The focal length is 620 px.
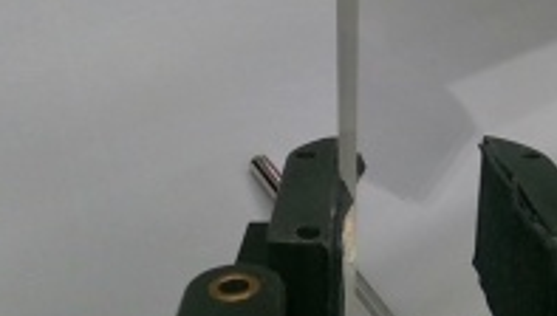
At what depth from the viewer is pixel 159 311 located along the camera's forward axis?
14.9 cm

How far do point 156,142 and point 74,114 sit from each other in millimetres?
25

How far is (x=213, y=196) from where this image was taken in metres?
0.169

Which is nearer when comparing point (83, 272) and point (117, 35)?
point (83, 272)

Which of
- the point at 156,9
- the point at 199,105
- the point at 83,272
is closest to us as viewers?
the point at 83,272

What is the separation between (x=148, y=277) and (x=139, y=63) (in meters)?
0.072

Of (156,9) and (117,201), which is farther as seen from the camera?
(156,9)

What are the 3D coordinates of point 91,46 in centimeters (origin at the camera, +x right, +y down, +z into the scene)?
(-5.7, -3.5, 19.7)

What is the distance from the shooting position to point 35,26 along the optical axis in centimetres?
20.0

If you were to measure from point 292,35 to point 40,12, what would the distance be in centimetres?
8.0

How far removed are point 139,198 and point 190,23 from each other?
2.70 inches

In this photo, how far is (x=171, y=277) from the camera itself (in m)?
0.154

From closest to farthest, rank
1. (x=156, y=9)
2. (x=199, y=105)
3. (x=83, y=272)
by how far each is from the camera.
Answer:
1. (x=83, y=272)
2. (x=199, y=105)
3. (x=156, y=9)

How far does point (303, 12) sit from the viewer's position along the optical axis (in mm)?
215

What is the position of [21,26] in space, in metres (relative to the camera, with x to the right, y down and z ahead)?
(-0.079, -0.041, 0.199)

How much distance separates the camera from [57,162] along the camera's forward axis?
0.171 m

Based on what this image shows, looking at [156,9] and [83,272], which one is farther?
[156,9]

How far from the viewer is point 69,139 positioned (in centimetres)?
17.6

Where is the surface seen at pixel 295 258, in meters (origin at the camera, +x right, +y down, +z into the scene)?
(0.002, 0.012, 0.076)

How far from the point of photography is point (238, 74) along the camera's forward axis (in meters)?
0.195

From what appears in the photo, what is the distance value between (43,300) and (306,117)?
8.6 cm

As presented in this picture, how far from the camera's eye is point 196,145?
178 millimetres
